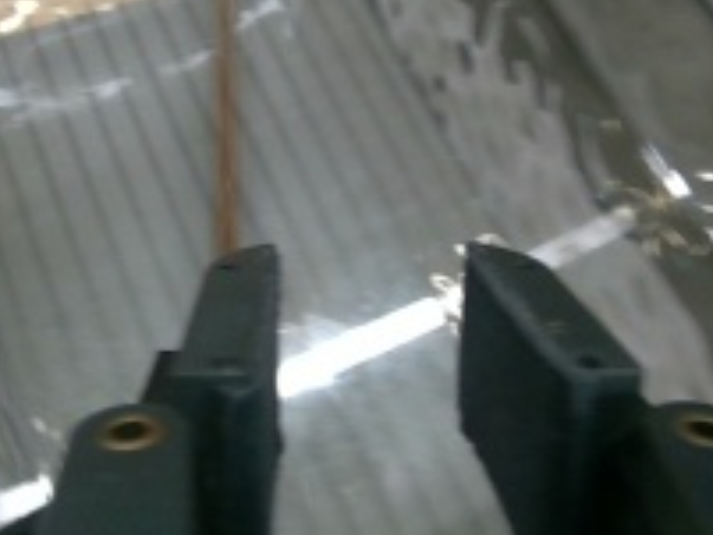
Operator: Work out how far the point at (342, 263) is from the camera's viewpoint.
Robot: 23 centimeters
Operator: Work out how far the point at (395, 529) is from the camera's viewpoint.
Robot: 20 centimeters
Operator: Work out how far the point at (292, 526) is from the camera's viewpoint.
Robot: 20 centimeters
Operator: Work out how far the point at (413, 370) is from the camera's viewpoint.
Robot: 22 centimeters
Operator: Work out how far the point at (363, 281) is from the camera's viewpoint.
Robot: 23 centimeters
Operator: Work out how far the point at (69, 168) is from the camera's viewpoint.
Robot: 22 centimeters
